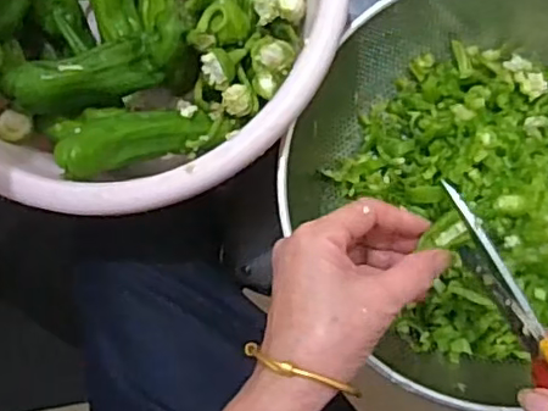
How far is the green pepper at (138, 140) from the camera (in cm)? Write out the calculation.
Edges: (56, 163), (220, 121)
Real size ≈ 12.5 cm
Size in pixels = √((220 - 56)² + (163 - 121)²) = 169 px
Focal length ≈ 700 px
Depth = focal length · real size / size in pixels = 700 · 12.5 / 169 = 51.8 cm
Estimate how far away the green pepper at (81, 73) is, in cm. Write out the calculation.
Edges: (5, 100), (157, 66)
Real size ≈ 11.9 cm
Size in pixels = √((157 - 5)² + (100 - 66)²) = 156 px
Depth = focal length · real size / size in pixels = 700 · 11.9 / 156 = 53.4 cm
